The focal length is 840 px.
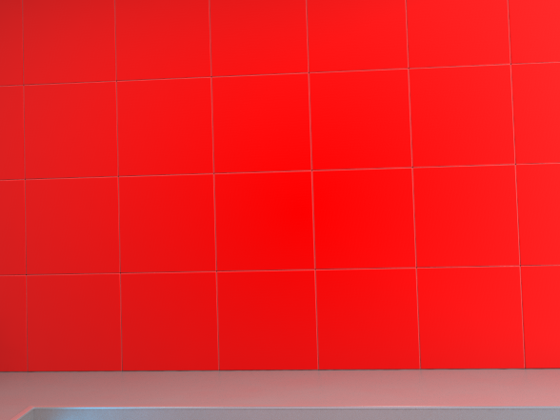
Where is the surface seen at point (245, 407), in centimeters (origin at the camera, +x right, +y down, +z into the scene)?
(-15, 81, 351)

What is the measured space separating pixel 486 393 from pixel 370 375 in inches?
24.1

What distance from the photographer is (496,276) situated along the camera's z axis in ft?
14.0

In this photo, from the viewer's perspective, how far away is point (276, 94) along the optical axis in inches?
170

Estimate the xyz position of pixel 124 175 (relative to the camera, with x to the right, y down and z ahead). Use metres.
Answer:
(-0.81, -0.18, 4.33)

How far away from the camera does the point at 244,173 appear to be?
431cm

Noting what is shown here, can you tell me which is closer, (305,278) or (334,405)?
(334,405)

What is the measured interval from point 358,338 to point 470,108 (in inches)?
50.3

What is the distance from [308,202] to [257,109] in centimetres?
54

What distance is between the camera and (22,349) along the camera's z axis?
4.34 metres

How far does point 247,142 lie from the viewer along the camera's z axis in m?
4.31

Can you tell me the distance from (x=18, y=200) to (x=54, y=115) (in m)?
0.48

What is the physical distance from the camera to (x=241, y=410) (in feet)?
11.5

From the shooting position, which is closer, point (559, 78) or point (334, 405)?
point (334, 405)

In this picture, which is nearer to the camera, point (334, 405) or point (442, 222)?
point (334, 405)

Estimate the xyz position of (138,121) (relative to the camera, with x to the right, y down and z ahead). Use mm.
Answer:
(-733, -459, 4324)

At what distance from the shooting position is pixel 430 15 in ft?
14.1

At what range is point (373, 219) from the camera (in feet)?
14.1

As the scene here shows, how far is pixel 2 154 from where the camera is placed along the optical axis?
4.34 metres

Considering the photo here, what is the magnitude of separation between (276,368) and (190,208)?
916 millimetres

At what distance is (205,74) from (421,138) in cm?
114
